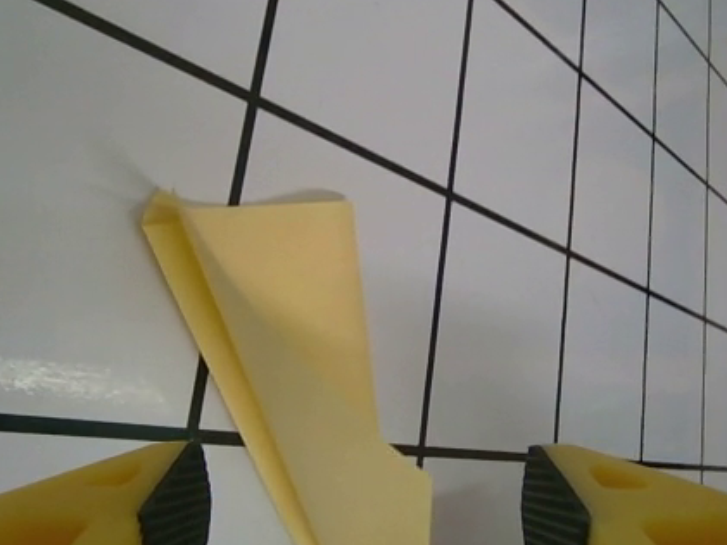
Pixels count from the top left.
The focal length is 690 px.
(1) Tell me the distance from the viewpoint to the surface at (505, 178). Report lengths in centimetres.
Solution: It's about 30.5 cm away.
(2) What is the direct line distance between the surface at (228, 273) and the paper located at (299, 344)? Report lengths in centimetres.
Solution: Best guess: 3.5 cm.
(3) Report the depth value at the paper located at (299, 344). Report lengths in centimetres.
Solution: It's about 21.7 cm away.
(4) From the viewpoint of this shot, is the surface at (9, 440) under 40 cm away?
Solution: yep
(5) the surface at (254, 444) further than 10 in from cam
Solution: nope
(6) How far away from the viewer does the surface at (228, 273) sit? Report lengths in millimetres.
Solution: Roughly 198 mm.
